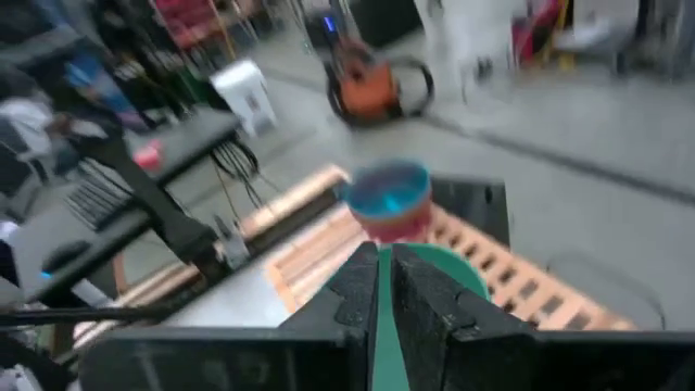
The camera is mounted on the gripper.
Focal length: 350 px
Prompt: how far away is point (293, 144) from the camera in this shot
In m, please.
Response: 3.154 metres

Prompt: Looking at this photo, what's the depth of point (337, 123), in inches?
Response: 127.4 inches

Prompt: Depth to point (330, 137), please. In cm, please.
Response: 304.8 centimetres

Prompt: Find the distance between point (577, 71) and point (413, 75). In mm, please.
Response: 1434 millimetres

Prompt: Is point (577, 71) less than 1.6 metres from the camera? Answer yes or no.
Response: No

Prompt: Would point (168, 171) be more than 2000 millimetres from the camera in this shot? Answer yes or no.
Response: No

